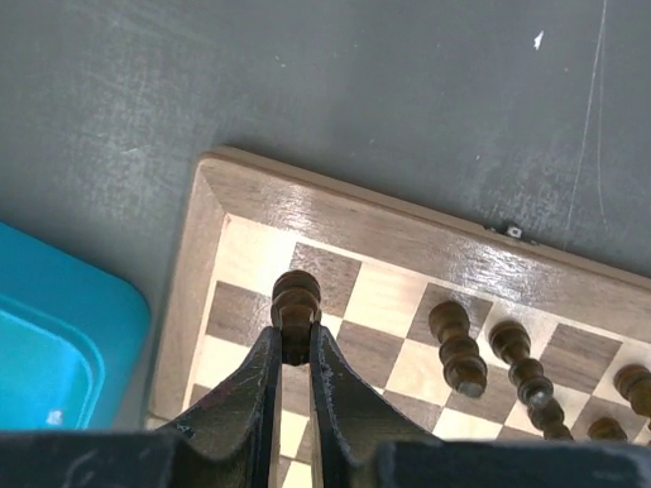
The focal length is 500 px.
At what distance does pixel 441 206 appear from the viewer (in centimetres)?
23.5

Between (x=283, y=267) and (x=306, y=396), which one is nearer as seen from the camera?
(x=283, y=267)

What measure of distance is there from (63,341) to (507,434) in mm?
212

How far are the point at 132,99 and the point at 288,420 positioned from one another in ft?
0.572

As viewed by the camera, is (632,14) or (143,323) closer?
(632,14)

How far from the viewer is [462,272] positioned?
0.716 ft

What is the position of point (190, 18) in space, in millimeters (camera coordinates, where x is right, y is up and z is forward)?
(-59, 98, 218)

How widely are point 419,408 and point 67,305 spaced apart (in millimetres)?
174

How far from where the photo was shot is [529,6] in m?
0.206

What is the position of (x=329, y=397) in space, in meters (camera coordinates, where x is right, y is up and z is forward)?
(0.001, -0.028, 0.090)

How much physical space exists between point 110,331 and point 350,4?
0.593 ft

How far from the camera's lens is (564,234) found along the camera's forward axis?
0.235 metres

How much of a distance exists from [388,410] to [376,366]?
15.4 centimetres

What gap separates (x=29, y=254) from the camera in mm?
242

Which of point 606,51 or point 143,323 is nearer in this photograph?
point 606,51

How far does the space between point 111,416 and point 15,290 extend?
98 millimetres

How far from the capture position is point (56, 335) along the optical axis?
206 mm

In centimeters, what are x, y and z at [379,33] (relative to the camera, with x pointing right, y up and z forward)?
(2.3, 8.9, 21.4)

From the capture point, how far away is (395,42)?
0.704 feet

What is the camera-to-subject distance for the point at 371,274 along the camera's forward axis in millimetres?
222

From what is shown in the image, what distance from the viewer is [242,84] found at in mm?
225
